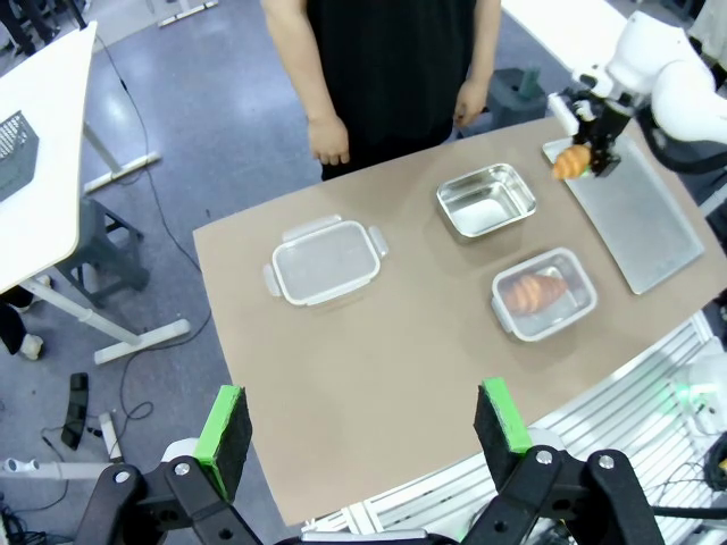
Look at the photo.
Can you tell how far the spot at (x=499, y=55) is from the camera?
approximately 230 cm
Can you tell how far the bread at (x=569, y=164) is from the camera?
approximately 64 cm
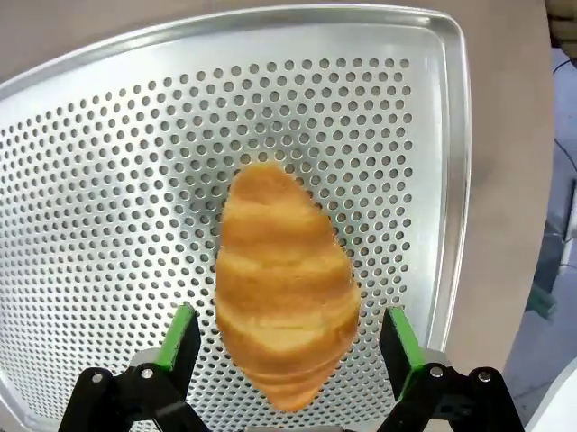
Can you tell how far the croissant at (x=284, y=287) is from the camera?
approximately 13 cm
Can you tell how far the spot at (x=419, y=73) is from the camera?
approximately 14 cm
